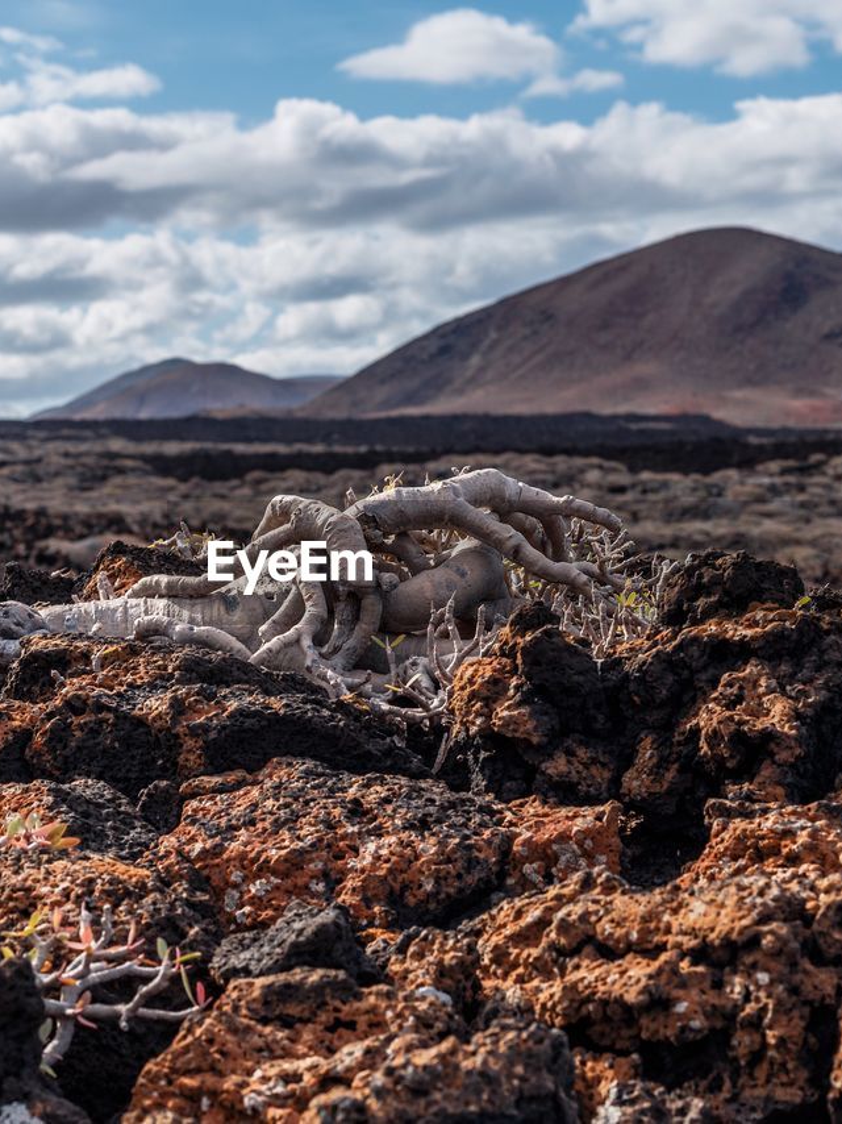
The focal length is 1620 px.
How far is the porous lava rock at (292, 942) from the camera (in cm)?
339.1
